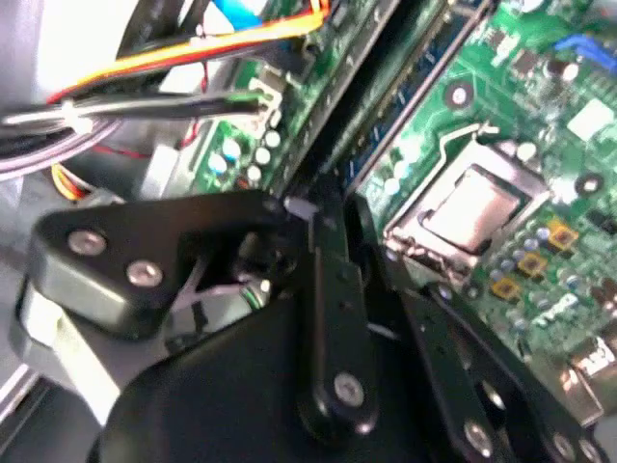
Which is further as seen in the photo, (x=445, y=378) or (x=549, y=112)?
(x=549, y=112)

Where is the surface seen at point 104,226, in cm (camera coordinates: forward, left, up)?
(8.2, 4.4, 0.0)

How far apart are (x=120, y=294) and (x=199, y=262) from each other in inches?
1.27

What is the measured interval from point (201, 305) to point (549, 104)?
208 millimetres

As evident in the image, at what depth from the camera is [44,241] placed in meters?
0.072

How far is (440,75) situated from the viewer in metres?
0.140

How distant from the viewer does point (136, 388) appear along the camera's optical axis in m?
0.060

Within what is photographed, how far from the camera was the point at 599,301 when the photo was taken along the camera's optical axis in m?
0.202

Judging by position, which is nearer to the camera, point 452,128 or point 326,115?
point 326,115

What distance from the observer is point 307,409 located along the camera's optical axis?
0.214ft

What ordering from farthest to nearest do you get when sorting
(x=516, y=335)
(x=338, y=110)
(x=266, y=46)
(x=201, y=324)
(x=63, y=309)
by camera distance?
(x=201, y=324) → (x=516, y=335) → (x=338, y=110) → (x=266, y=46) → (x=63, y=309)

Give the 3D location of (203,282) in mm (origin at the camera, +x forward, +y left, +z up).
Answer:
(109, 29, -15)

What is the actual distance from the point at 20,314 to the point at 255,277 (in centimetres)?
5.6

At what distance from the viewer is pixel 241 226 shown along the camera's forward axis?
0.106 metres

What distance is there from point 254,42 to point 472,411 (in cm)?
10.5

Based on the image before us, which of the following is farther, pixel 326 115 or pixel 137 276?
pixel 326 115

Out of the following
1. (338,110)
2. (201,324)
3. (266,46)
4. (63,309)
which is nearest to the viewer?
(63,309)

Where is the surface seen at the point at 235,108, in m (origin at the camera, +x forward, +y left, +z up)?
(0.127, 0.024, 0.040)

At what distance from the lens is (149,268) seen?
78mm

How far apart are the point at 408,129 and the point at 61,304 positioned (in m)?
0.138

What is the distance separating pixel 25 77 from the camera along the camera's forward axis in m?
0.177

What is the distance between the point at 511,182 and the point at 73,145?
0.555 ft

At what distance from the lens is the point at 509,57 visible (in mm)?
144
